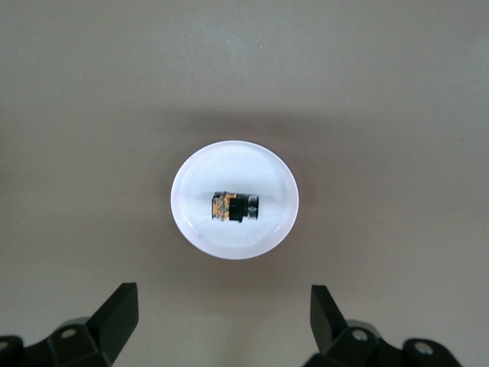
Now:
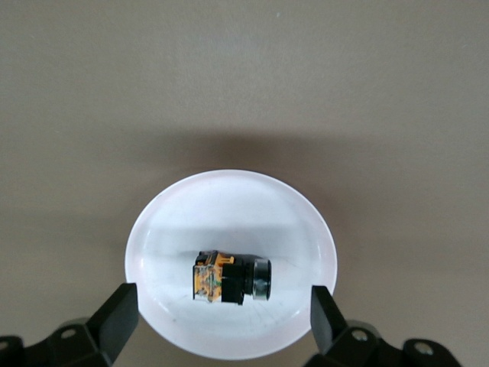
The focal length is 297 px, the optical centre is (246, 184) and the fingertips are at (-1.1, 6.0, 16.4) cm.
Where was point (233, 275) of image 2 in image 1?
[236, 204]
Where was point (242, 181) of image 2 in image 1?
[241, 148]
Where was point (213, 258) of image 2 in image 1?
[224, 195]
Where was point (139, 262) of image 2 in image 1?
[178, 199]
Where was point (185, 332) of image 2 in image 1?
[206, 243]
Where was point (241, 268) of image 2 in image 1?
[240, 200]
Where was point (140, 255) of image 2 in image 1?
[179, 195]
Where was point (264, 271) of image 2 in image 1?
[254, 202]
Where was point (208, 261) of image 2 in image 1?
[220, 196]
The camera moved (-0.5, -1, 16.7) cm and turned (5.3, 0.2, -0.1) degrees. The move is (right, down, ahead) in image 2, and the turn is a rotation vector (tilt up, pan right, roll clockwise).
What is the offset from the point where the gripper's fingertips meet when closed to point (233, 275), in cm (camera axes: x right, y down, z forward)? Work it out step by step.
Match in image 1: (236, 204)
Lens distortion: small
With the camera's turn undone = (236, 204) rotated by (-5.3, -0.2, 0.1) degrees = (235, 232)
Disparity in y = 232 - 275 = -43 px
Pixels from centre = 232 - 184 = 48 px
Depth = (focal length * move down - pixels from centre * move ahead) / disparity = (297 * (-1) - 48 * 16.7) / (-43) = (-297 - 801.6) / (-43) = -1098.6 / (-43) = 25.5 cm
Right of the camera = (x - centre x) * depth / focal length = (233 - 246) * 25.5 / 297 = -1.1 cm
Down from the camera = (y - centre y) * depth / focal length = (275 - 184) * 25.5 / 297 = 7.8 cm
Offset = (right, down, depth) - fingertips = (-1.1, 7.8, 25.5) - (-1.1, 6.0, 16.4) = (0.0, 1.8, 9.1) cm
Between the fingers? no
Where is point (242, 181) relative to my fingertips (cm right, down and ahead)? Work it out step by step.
Match in image 1: (241, 148)
Lens distortion: small
With the camera's turn undone = (241, 148) rotated by (-5.3, -0.2, 0.1) degrees = (240, 176)
Disparity in y = 176 - 181 = -5 px, too small to triangulate
Depth by eye ≈ 25.0 cm
Right of the camera = (x - centre x) * depth / focal length = (242 - 246) * 25.0 / 297 = -0.3 cm
Down from the camera = (y - centre y) * depth / focal length = (181 - 184) * 25.0 / 297 = -0.3 cm
Offset = (right, down, depth) - fingertips = (-0.3, -0.3, 25.0) - (-1.1, 6.0, 16.4) = (0.8, -6.3, 8.6) cm
Between the fingers? no
